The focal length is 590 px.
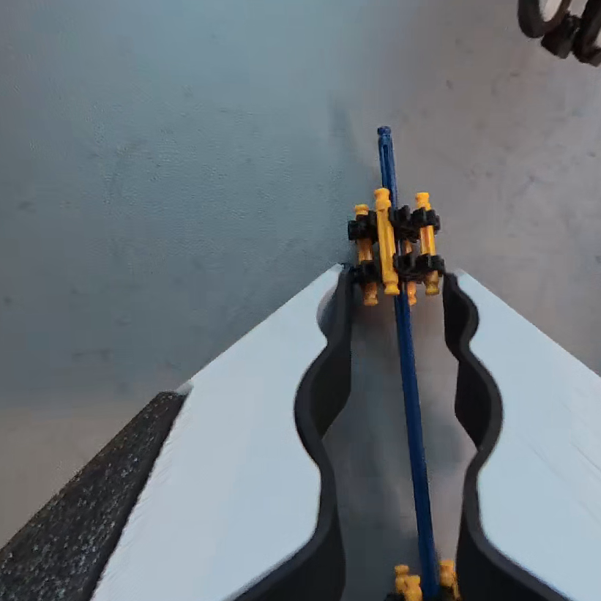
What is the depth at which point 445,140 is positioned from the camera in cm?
16.6

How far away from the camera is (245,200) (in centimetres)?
16.1

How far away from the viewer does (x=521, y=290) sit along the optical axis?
6.20 inches

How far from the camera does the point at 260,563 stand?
0.227 ft

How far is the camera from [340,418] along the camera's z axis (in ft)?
0.493

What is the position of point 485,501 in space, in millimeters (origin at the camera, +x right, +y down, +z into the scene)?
(25, 26, 72)

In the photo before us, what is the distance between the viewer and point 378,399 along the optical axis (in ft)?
0.497

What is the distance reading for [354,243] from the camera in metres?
0.159

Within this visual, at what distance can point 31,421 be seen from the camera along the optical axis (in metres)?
0.150

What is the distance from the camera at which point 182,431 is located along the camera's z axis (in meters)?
0.092
